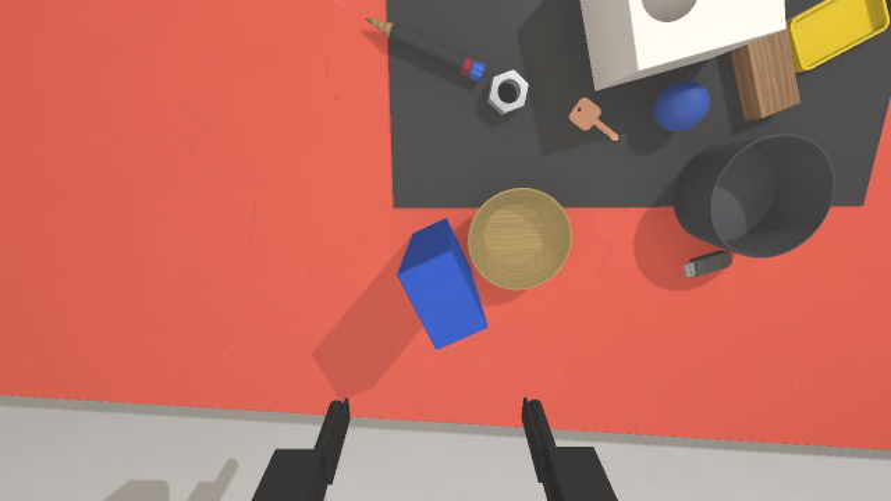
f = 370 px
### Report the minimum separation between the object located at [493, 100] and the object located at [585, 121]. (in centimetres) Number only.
4.8

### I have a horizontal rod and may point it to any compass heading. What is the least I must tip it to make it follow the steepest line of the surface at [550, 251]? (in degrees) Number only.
51

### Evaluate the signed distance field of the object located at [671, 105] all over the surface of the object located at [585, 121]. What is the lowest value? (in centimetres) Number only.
3.4

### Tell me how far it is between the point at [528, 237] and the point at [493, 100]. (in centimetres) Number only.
13.6

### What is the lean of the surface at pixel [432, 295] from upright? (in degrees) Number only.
90

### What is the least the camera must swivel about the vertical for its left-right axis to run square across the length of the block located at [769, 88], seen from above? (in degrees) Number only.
18

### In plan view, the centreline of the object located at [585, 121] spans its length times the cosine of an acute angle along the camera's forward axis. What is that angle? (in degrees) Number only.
51

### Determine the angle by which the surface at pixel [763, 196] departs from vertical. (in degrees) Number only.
90

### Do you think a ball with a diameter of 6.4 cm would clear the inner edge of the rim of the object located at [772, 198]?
yes

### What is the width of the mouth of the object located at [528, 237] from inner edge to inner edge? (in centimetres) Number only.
9.6

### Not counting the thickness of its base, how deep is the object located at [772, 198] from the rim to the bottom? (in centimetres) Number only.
5.4

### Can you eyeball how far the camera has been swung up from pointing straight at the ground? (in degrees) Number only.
13

